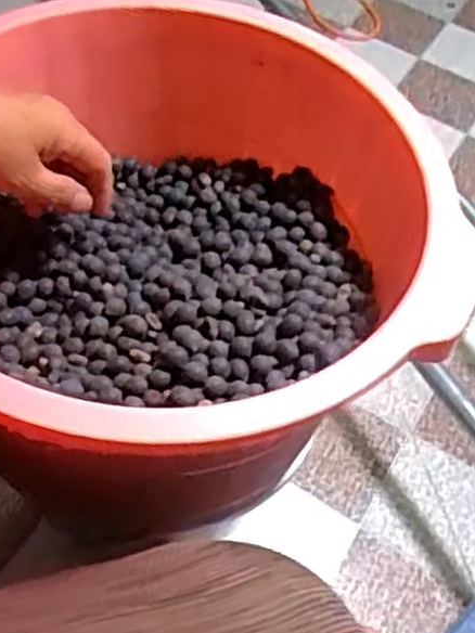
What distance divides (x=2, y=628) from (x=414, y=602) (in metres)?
0.589

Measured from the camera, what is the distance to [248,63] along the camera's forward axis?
589 mm

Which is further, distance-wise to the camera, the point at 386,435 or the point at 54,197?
the point at 386,435

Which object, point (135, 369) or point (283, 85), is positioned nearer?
point (135, 369)

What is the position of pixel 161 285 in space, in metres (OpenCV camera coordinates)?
(-0.052, -0.021, 0.544)

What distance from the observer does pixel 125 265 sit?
56.1 centimetres

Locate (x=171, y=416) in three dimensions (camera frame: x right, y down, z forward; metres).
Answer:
(-0.032, 0.048, 0.384)

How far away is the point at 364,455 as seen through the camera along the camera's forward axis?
0.941 meters

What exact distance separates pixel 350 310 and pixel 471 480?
48.6cm

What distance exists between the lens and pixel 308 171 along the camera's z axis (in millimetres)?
619

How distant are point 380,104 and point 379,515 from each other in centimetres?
50.4

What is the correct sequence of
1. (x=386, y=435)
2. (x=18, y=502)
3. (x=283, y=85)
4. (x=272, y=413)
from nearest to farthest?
(x=272, y=413) < (x=283, y=85) < (x=18, y=502) < (x=386, y=435)

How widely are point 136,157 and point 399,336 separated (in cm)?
32.0

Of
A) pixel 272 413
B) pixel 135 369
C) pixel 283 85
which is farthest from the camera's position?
pixel 283 85

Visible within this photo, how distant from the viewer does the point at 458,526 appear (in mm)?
908

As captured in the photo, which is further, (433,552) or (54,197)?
(433,552)

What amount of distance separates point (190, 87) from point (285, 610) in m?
0.407

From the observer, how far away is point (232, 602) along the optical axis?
1.132 feet

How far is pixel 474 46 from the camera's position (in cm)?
147.1

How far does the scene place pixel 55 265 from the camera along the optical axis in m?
0.557

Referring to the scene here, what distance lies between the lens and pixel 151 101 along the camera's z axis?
2.066 ft

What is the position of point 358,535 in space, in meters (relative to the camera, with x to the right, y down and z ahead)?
(0.128, 0.235, 0.877)

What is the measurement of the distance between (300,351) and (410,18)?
116.5 cm
